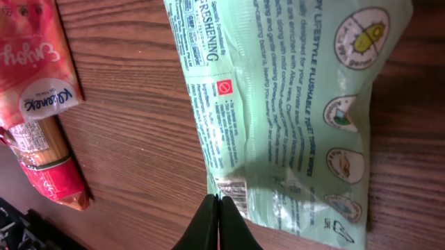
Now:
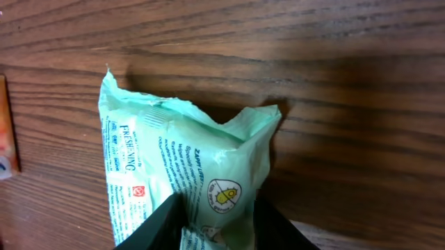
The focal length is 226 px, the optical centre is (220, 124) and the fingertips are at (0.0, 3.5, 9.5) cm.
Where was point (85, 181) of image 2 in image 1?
[144, 103]
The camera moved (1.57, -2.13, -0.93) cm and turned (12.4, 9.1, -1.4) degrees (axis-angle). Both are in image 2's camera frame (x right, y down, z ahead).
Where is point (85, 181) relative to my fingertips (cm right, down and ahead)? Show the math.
Same point in image 1: (144, 103)
Lens distortion: small
Corrected for the turn = (144, 103) rotated by (-12.4, -9.1, 1.4) degrees = (101, 150)
Shift in y = 150 - 181 = -31 px
Pixels from centre = 150 - 124 = 26 px
Depth = (focal length × move down - pixels from centre × move ahead) / shift = (226 × (-2.13) - 26 × (-0.93)) / (-31) = (-481.38 - (-24.18)) / (-31) = -457.2 / (-31) = 14.7 cm
Right of the camera ≈ -8.9 cm
Down from the camera ≈ 3.8 cm
Offset = (right, down, depth) - fingertips = (-8.9, 3.8, 14.7) - (0.0, 3.5, 9.5) = (-8.9, 0.3, 5.2) cm
Between the fingers? no
